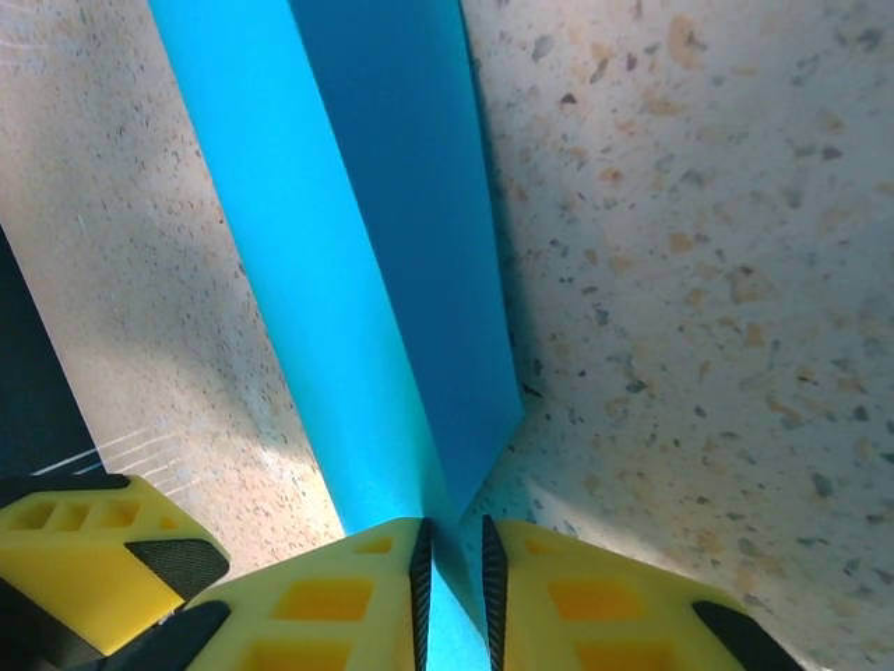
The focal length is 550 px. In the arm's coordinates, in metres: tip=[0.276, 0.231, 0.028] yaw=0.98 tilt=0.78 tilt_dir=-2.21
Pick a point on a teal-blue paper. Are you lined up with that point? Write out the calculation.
Teal-blue paper: at (340, 133)
Going straight down, the gripper lands at: (457, 544)
Error right in the picture ≈ -0.014 m
Error up in the picture ≈ 0.065 m
Picture right, in the arm's axes = (cos(yaw), sin(yaw)) = (cos(0.98), sin(0.98)) = (0.557, 0.830)
Picture up, in the arm's axes = (-sin(yaw), cos(yaw)) = (-0.830, 0.557)
Move = error right × picture right + error up × picture up = -0.014 × (0.557, 0.830) + 0.065 × (-0.830, 0.557) = (-0.062, 0.025) m
Target = tip + move = (0.276, 0.231) + (-0.062, 0.025) = (0.214, 0.256) m
Length of the move = √((-0.062)² + 0.025²) = 0.067 m
Lined up (within 0.02 m)? 0.067 ≥ 0.02, so no
